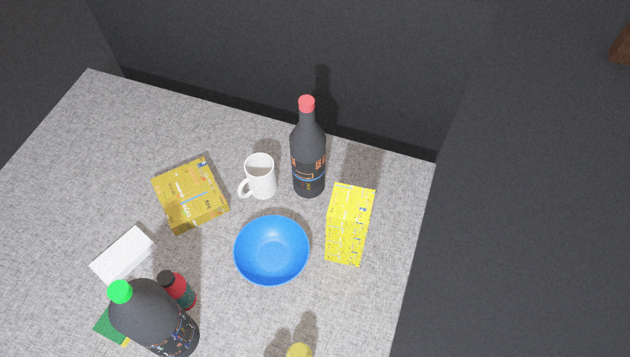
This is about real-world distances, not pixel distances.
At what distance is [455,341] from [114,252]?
122.8cm

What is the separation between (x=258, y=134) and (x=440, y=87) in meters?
0.467

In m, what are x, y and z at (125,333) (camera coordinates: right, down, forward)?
(-0.282, 0.231, 0.660)

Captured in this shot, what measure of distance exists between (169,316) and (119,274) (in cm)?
28.5

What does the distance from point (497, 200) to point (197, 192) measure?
1391 mm

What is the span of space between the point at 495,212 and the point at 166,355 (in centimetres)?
150.6

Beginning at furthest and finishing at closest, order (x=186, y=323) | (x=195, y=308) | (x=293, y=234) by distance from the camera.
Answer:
(x=293, y=234)
(x=195, y=308)
(x=186, y=323)

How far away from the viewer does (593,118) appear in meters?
2.146

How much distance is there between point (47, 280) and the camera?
0.946m

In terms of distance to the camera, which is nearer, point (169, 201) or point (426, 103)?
point (169, 201)

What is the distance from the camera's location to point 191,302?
35.24 inches

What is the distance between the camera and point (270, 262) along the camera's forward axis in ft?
3.149

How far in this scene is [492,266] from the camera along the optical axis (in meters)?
1.757

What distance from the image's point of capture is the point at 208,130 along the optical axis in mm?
1154

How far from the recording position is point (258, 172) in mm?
1059

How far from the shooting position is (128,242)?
37.86 inches

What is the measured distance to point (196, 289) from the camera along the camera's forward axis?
0.934 metres

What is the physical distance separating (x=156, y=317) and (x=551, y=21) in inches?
105.23

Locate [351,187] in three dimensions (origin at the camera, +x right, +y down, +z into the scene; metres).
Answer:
(0.068, 0.016, 0.814)

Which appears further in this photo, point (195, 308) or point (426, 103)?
point (426, 103)

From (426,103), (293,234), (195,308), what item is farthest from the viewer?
(426,103)

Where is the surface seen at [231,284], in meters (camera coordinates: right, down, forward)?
(-0.177, 0.225, 0.939)

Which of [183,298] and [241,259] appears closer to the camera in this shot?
[183,298]
